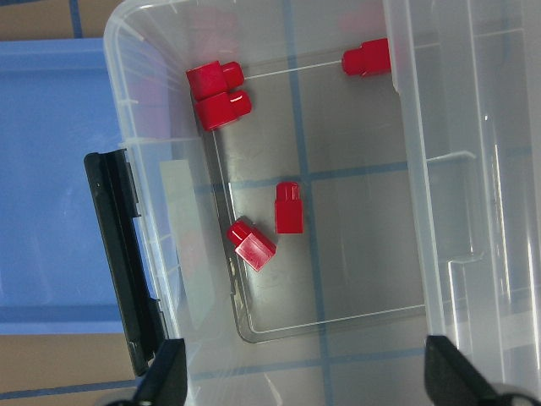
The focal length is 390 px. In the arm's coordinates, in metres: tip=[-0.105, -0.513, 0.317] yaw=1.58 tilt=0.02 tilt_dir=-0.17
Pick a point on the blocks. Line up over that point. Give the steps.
Blocks: at (287, 207)
Going straight down, the gripper lands at: (285, 223)
Gap right in the picture ~ 0.003 m
Gap up in the picture ~ 0.019 m
Picture right, in the arm's axes = (cos(yaw), sin(yaw)) = (cos(1.58), sin(1.58)) = (-0.009, 1.000)
Picture up, in the arm's axes = (-sin(yaw), cos(yaw)) = (-1.000, -0.009)
Move = gap right * picture right + gap up * picture up = 0.003 * (-0.009, 1.000) + 0.019 * (-1.000, -0.009) = (-0.019, 0.003) m
New position = tip + move = (-0.105, -0.513) + (-0.019, 0.003) = (-0.124, -0.510) m
Distance to move = sqrt((-0.019)**2 + 0.003**2) = 0.019 m
Lined up before the move (within 0.02 m)? 0.019 < 0.02, so yes
